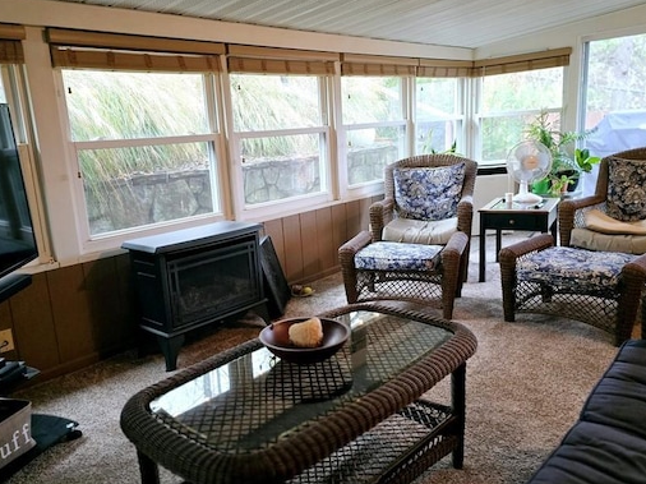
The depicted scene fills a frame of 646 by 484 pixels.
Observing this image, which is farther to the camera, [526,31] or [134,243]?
[526,31]

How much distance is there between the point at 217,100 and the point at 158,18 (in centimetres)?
65

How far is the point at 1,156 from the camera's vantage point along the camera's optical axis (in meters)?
2.18

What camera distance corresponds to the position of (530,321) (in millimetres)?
3343

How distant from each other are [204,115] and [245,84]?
1.45 ft

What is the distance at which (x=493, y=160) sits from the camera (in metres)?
5.96

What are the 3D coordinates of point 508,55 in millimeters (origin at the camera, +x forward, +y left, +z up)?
(5592, -1884, 1895)

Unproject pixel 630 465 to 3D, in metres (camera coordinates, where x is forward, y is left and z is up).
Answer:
(1.29, -0.72, -0.52)

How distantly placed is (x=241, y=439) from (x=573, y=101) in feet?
16.9

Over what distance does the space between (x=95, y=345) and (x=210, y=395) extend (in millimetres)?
1713

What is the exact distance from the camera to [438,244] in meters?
3.69

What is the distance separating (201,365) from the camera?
176 cm

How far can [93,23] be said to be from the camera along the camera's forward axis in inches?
109

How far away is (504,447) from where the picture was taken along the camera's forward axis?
207 centimetres

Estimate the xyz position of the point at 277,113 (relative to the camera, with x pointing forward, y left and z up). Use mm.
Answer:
(4051, 344, 971)

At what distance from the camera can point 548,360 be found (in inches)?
110

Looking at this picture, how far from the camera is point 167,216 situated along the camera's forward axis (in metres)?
3.41

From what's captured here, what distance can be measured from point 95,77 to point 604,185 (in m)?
3.43

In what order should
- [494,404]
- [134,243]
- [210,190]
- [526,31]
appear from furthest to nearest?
[526,31]
[210,190]
[134,243]
[494,404]

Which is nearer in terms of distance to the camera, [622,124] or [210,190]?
[210,190]

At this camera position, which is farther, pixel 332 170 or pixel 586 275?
pixel 332 170

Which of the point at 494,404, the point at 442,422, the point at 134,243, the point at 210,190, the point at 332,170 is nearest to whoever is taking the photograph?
the point at 442,422

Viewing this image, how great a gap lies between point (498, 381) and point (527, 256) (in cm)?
99
